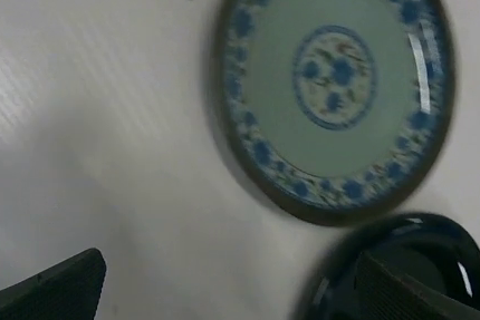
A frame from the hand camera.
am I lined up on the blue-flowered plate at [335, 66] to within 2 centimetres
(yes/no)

No

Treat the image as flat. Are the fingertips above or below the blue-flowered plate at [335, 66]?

Below

